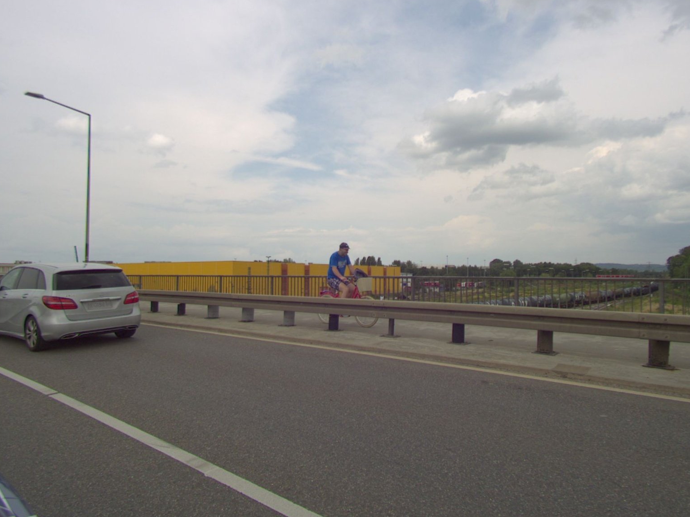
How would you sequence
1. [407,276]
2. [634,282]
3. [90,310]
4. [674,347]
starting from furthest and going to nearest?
[407,276]
[634,282]
[90,310]
[674,347]

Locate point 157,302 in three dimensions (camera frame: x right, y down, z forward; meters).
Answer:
(-3.33, 0.77, 7.99)

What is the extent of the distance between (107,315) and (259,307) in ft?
10.1

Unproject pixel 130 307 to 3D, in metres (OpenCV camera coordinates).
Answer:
(-3.62, 0.80, 7.60)

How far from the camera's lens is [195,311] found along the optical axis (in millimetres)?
12812

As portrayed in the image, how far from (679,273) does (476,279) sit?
3.64 m

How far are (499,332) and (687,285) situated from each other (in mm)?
3106

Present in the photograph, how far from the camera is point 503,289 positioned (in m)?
9.38

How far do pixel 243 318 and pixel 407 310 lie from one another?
494cm

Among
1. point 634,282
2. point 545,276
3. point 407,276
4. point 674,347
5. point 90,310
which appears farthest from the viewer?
point 407,276

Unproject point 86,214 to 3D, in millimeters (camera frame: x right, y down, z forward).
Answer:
(-12160, -2011, 21133)

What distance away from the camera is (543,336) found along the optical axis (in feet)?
24.7

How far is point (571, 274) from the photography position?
27.9ft

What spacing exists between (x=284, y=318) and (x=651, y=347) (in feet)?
21.4

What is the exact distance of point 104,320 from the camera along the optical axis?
728cm

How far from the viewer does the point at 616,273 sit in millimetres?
8117

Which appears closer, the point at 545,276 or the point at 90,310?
the point at 90,310

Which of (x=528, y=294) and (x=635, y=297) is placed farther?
(x=528, y=294)

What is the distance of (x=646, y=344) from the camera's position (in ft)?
21.8

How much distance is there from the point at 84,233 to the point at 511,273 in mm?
19431

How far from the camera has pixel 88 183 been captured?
837 inches

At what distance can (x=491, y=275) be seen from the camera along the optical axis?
9.55 meters

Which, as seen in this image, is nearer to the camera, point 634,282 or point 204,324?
point 634,282
